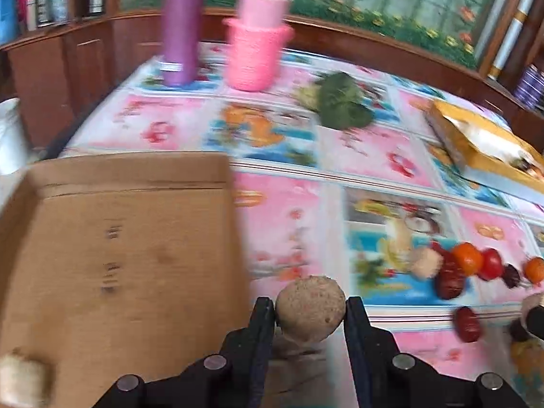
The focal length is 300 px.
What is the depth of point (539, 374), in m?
0.192
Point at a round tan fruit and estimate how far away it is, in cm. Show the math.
Pixel: (309, 307)
Endpoints: (274, 309), (345, 309)
Size in the image = 345 − 274 = 71 px
True size ≈ 2.8 cm
Depth = focal length × true size / size in the image = 300 × 2.8 / 71 = 11.8 cm
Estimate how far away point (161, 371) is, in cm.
14.4
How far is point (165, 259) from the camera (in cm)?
19.3
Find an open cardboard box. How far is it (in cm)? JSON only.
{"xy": [118, 251], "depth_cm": 18.6}
